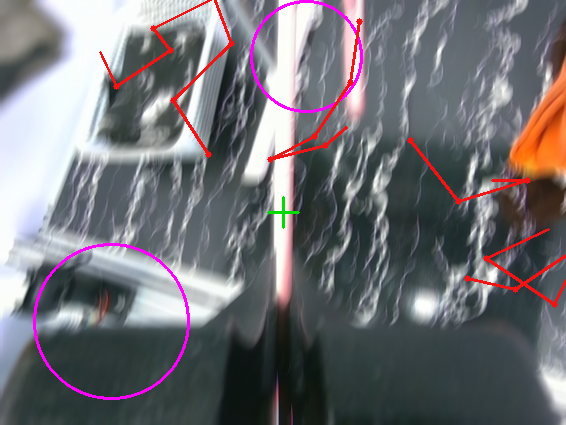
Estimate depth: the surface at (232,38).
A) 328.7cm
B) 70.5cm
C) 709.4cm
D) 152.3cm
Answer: B
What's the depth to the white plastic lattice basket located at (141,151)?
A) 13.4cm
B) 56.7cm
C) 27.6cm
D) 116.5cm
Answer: B
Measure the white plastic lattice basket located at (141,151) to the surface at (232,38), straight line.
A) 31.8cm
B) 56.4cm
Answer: A
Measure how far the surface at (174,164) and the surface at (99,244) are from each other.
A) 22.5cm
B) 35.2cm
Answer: A
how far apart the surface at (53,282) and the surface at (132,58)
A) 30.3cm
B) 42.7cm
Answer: B
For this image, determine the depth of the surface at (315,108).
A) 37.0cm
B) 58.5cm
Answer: B
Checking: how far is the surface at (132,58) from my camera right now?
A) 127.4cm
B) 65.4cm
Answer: B
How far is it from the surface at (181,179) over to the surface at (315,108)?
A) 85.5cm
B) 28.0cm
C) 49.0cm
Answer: B
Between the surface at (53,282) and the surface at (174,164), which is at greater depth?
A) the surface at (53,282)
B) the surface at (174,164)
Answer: B
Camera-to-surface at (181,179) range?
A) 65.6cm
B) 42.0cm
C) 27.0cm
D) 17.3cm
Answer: A
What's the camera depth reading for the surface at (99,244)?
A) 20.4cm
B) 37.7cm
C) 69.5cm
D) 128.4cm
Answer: C
